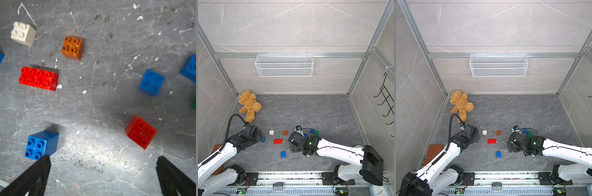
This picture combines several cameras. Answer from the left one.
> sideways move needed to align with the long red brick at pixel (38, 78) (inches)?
Left: 4.8 inches.
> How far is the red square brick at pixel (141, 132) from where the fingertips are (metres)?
Approx. 0.080 metres.
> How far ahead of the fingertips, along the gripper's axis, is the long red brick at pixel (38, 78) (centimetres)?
Approx. 13.1 centimetres.
